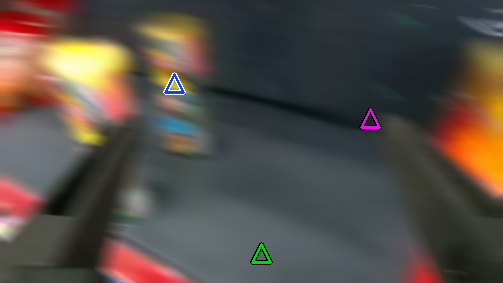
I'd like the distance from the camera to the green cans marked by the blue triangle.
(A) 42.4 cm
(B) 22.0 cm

(A) 42.4 cm

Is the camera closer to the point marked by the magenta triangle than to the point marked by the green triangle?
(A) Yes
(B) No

(B) No

